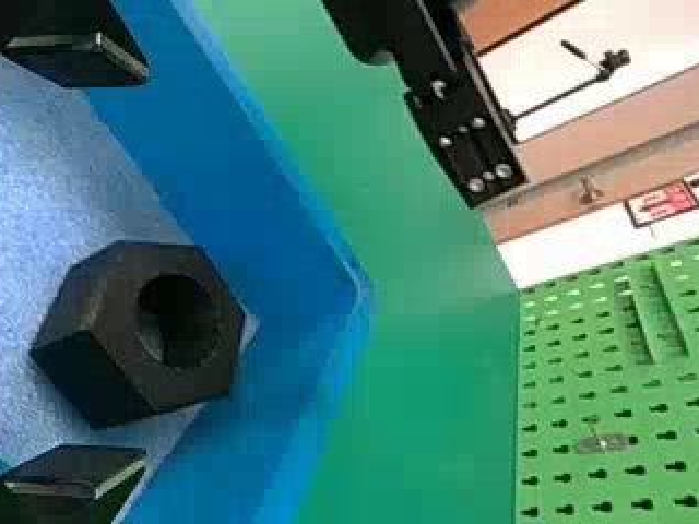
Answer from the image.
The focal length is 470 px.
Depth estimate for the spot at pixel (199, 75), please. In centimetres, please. Roughly 28.8 centimetres.
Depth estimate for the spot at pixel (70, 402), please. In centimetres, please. The camera is 24.1 centimetres from the spot at pixel (70, 402).
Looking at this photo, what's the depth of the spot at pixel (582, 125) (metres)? I'd estimate 1.757 metres.
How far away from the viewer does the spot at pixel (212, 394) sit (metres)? Depth: 0.264 metres.
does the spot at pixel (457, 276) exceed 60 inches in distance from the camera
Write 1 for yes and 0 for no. 0
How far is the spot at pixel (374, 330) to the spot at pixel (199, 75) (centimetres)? Best guess: 31.4 centimetres.
